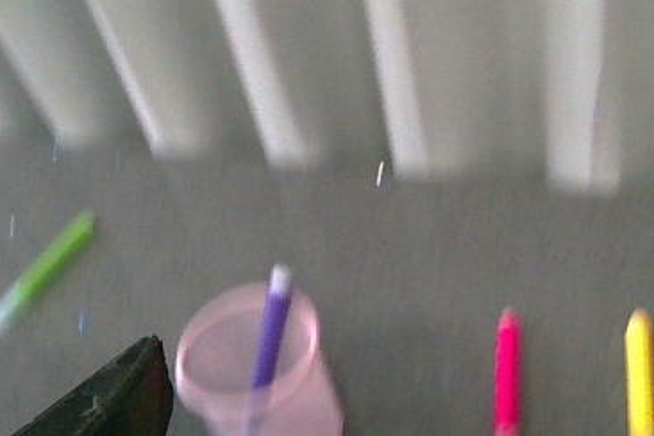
**Question:** Would the jaws have to travel up or down in the wrist-cam image to be aimed directly at the pink pen @ column 506, row 402? Answer in a sentence.
**Answer:** Shift down.

**Question:** Along the gripper's pointing direction, how far is the fingertip plane from the pink pen @ column 506, row 402? Tell me briefly.
**Answer:** Around 10.6 inches to go.

**Question:** The pink pen @ column 506, row 402, left or right of the fingertips, and how much? Tell me briefly.
**Answer:** 2.6 inches to the right, approximately.

**Question:** Is the cup @ column 276, row 433 left or right of the robot hand? Answer in a sentence.
**Answer:** Pretty sure it's left.

**Question:** How far up or down in the gripper frame must the TCP shift to be aligned with the cup @ column 276, row 433? Answer in a sentence.
**Answer:** Jog 10.2 inches down.

**Question:** What is the depth gap between the gripper fingertips and the cup @ column 276, row 433, along the approach direction only? Tell me briefly.
**Answer:** 8.7 inches along the approach axis.

